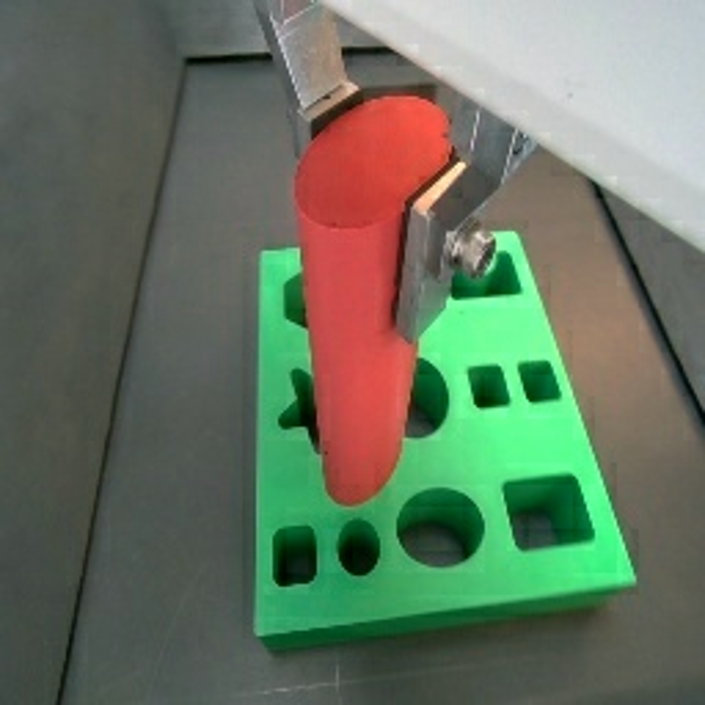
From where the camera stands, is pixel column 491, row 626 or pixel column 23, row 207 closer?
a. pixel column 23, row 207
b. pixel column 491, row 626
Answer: b
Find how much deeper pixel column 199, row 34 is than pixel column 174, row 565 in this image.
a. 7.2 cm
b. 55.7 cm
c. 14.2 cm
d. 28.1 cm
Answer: d
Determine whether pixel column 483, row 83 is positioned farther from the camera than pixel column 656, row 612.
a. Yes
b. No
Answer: b
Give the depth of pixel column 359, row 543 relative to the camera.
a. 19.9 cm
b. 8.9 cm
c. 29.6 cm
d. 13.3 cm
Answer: c
